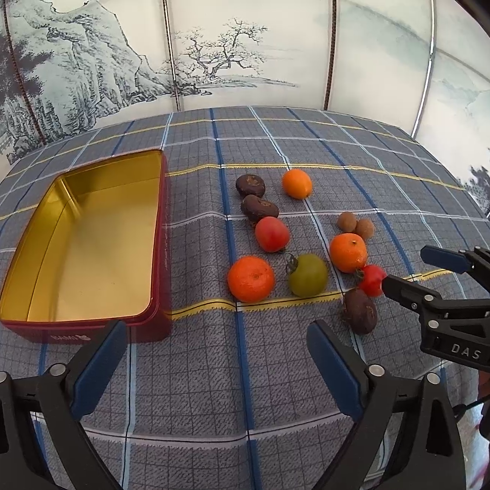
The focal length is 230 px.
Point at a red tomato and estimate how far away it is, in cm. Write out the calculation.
Pixel: (271, 230)
Edge pixels: (263, 217), (280, 250)
Apparent size = √((280 − 263)² + (250 − 217)²) = 37 px
Actual size ≈ 3.4 cm
Depth = focal length × actual size ÷ apparent size = 230 × 3.4 ÷ 37 = 21.1 cm
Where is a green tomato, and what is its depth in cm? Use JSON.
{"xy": [309, 274], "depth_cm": 17.8}
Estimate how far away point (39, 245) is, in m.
0.233
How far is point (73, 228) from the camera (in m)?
0.271
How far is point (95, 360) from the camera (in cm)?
7.2
